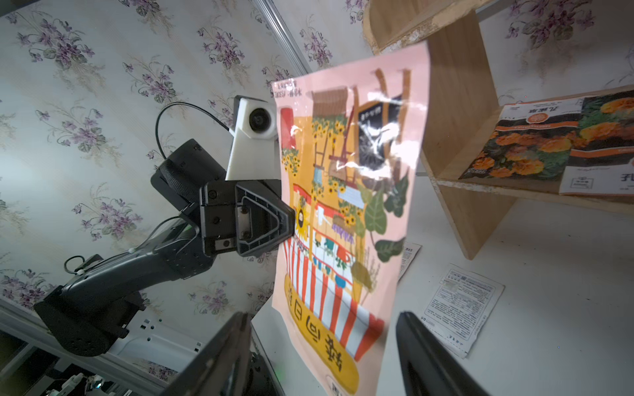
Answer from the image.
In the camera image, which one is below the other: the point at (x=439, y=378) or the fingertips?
the point at (x=439, y=378)
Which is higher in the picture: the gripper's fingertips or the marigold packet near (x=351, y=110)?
the marigold packet near (x=351, y=110)
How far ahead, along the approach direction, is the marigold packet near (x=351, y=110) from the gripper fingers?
3.9 centimetres
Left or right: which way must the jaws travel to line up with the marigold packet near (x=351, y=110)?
right
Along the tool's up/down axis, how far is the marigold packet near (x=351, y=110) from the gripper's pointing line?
up: 7.6 centimetres
